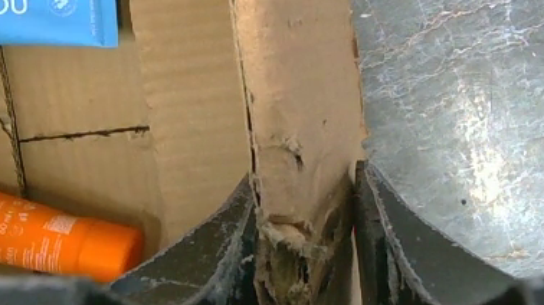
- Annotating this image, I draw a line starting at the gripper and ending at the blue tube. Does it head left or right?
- left
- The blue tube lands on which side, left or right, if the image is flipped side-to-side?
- right
